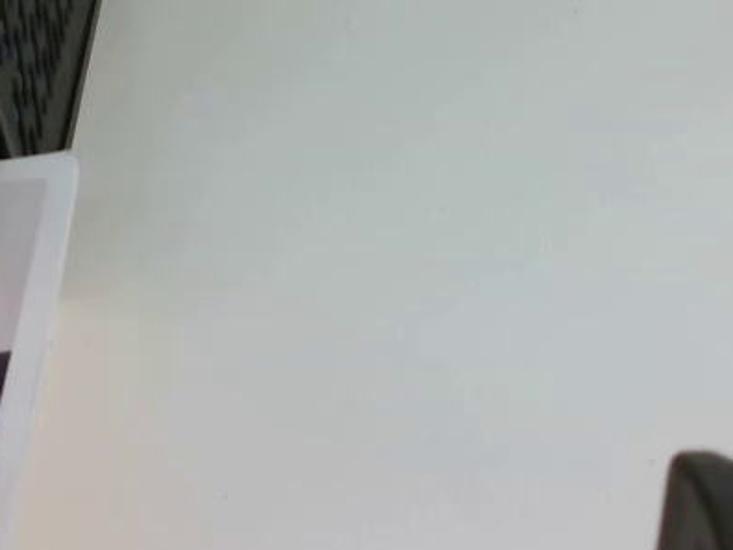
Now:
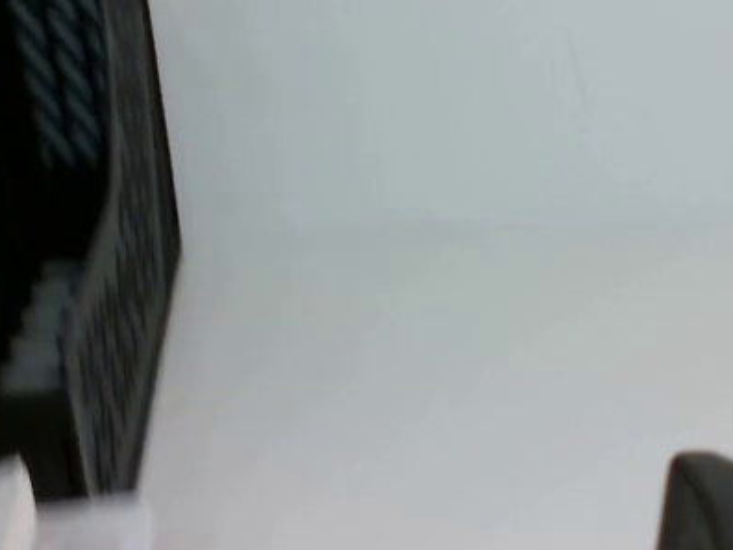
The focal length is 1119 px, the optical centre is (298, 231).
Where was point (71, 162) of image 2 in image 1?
out of view
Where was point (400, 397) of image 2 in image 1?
[344, 73]
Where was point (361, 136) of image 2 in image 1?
out of view
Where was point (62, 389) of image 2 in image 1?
out of view
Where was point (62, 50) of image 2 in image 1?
out of view
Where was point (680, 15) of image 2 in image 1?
out of view
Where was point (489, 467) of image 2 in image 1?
[433, 136]
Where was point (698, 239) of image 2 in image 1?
out of view
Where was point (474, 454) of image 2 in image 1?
[418, 124]
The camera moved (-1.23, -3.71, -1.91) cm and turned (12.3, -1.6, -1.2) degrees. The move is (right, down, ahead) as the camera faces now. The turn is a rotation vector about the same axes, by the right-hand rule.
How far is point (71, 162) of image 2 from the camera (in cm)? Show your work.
In image 1: out of view, so can't triangulate
Depth by eye ≈ 60.7 cm
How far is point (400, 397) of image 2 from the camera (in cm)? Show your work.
In image 1: (344, 73)
Lens distortion: small
With the camera's turn undone = (344, 73) rotated by (-12.3, 1.6, 1.2) degrees = (376, 316)
Shift in y = 316 − 397 = -81 px
Pixels from centre = 316 − 231 = 85 px
Depth = (focal length × move down − pixels from centre × move ahead) / shift = (1119 × (-3.71) − 85 × (-1.91)) / (-81) = (-4151.49 − (-162.35)) / (-81) = -3989.14 / (-81) = 49.2 cm
